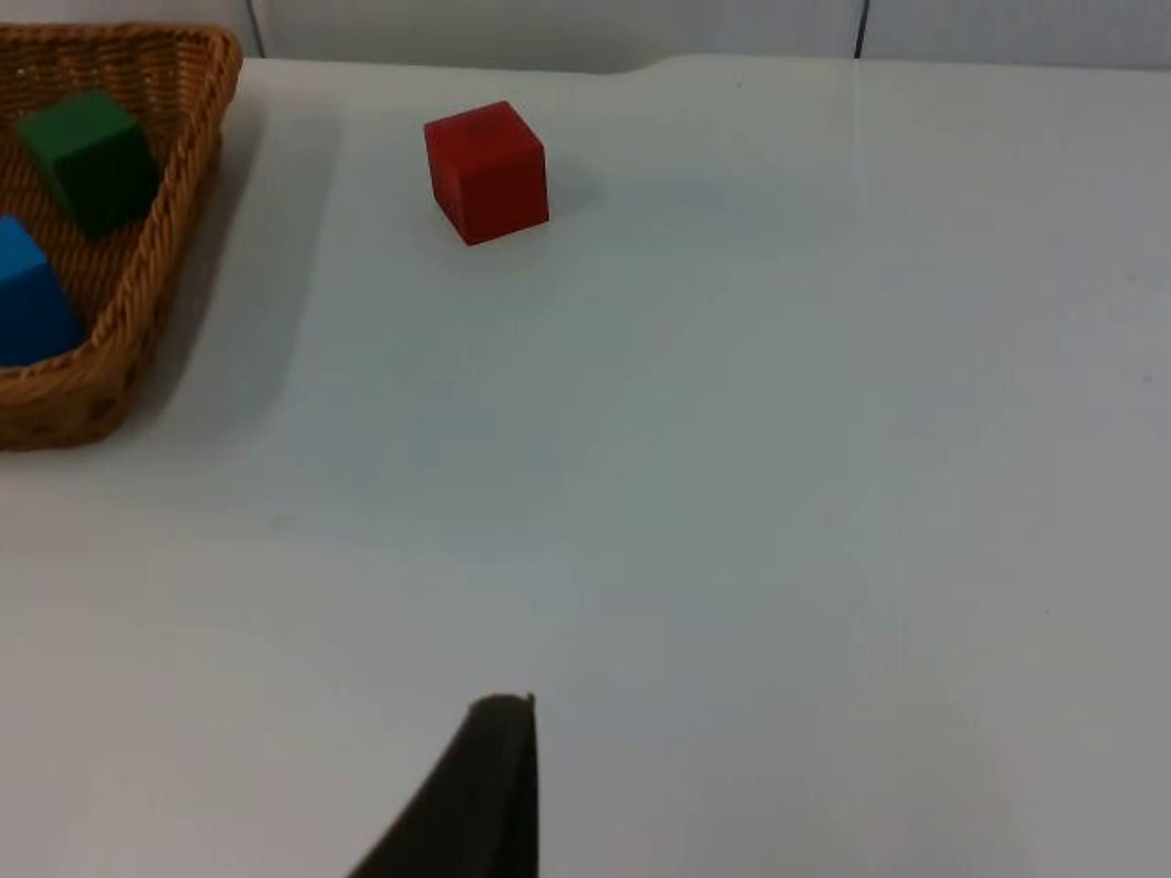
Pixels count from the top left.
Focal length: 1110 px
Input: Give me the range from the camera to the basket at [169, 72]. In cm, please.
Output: 64.7
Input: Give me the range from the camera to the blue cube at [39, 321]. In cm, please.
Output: 52.3
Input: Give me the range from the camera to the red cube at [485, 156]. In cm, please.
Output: 57.7
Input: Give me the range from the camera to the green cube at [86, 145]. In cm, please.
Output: 56.9
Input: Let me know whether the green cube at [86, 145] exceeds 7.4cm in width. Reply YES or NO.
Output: NO.
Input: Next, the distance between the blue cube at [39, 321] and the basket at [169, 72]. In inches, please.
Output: 8.0
